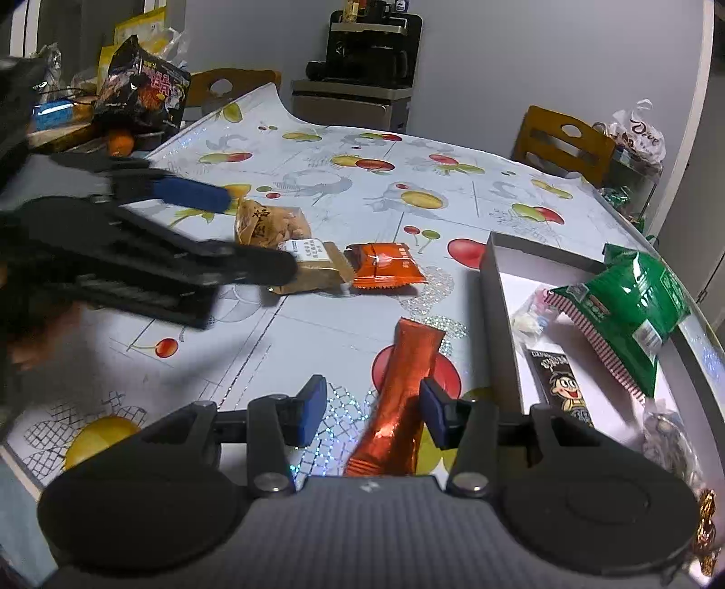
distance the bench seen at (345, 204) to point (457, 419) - 32 cm
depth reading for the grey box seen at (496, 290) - 22 cm
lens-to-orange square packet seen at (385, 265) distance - 25 cm
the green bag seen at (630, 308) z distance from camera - 18 cm
